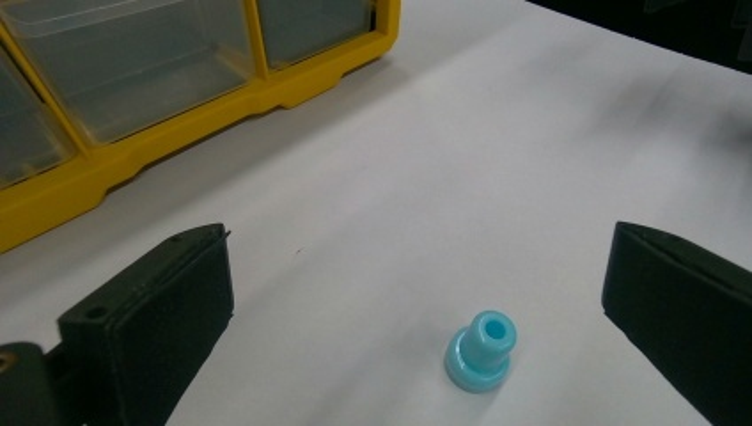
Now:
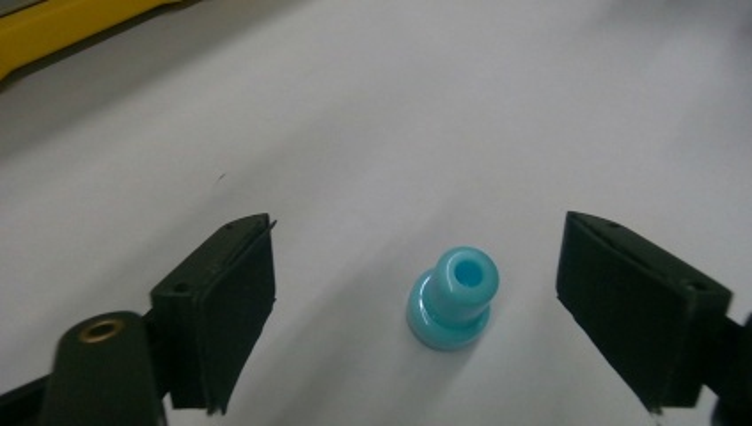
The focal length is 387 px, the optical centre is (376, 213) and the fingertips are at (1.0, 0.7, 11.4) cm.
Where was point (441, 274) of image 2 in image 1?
[474, 329]
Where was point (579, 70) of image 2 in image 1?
[576, 164]
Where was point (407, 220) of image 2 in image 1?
[443, 288]
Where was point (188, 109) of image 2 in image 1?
[269, 198]
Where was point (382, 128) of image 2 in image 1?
[421, 214]
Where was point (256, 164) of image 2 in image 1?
[324, 243]
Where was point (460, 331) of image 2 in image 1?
[487, 375]
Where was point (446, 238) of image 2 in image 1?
[474, 304]
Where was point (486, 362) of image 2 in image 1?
[508, 403]
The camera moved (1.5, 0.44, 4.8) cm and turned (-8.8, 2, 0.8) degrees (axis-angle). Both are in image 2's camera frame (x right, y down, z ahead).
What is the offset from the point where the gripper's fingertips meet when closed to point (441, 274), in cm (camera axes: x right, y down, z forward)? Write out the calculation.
In image 1: (474, 329)
Lens distortion: small
With the camera's turn undone = (474, 329) rotated by (8.8, -2, -0.8) degrees = (458, 265)
Shift in x = 458 − 441 = 17 px
Pixels from centre = 458 − 376 = 82 px
Depth = (focal length × move right − pixels from centre × move ahead) / shift = (387 × 1.5 − 82 × 4.8) / 17 = (580.5 − 393.6) / 17 = 186.9 / 17 = 11.0 cm
Right of the camera = (x − centre x) × depth / focal length = (441 − 376) × 11.0 / 387 = 1.8 cm
Down from the camera = (y − centre y) × depth / focal length = (274 − 213) × 11.0 / 387 = 1.7 cm
Offset = (right, down, depth) − fingertips = (1.8, 1.7, 11.0) − (1.0, 0.7, 11.4) = (0.8, 1.0, -0.4) cm
Between the fingers? yes
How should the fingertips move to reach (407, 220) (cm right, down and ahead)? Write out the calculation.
In image 1: (443, 288)
Lens distortion: small
With the camera's turn undone = (443, 288) rotated by (8.8, -2, -0.8) degrees = (429, 227)
Shift in x = 429 − 407 = 22 px
Pixels from centre = 429 − 376 = 53 px
Depth = (focal length × move right − pixels from centre × move ahead) / shift = (387 × 1.5 − 53 × 4.8) / 22 = (580.5 − 254.4) / 22 = 326.1 / 22 = 14.8 cm
Right of the camera = (x − centre x) × depth / focal length = (407 − 376) × 14.8 / 387 = 1.2 cm
Down from the camera = (y − centre y) × depth / focal length = (220 − 213) × 14.8 / 387 = 0.3 cm
Offset = (right, down, depth) − fingertips = (1.2, 0.3, 14.8) − (1.0, 0.7, 11.4) = (0.2, -0.4, 3.4) cm
Between the fingers? no
